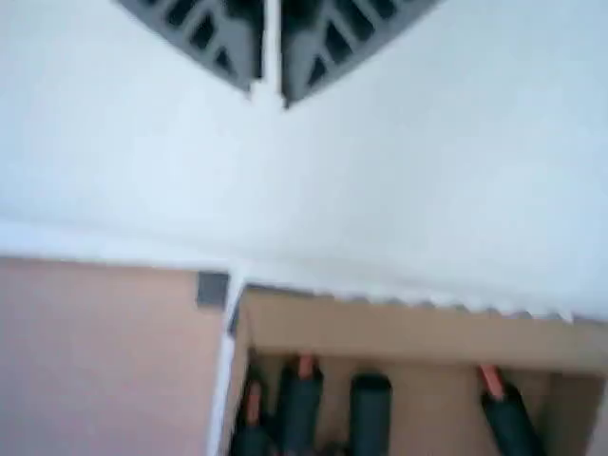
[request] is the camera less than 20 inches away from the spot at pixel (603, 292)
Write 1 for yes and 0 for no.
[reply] 1
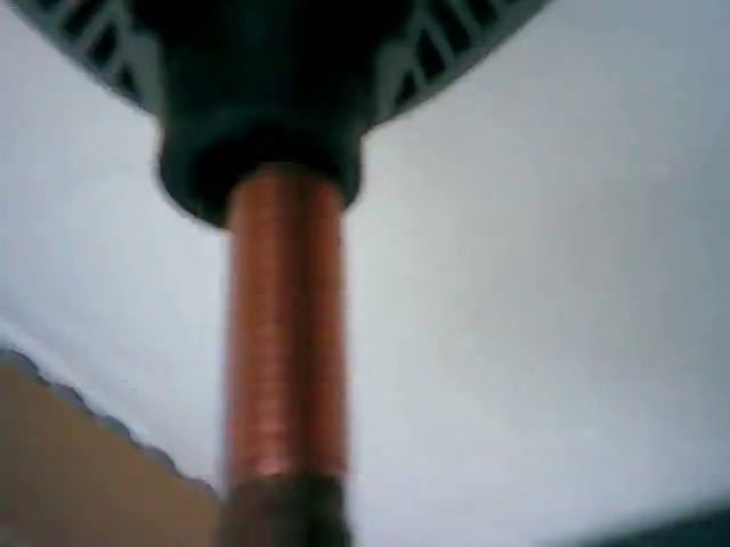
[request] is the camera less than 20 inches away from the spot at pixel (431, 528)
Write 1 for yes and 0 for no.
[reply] 1
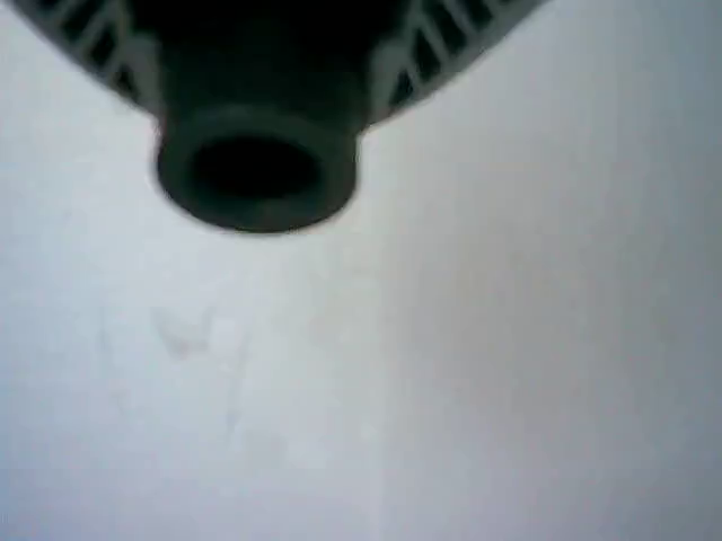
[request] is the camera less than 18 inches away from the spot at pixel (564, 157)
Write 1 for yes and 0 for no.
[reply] 1
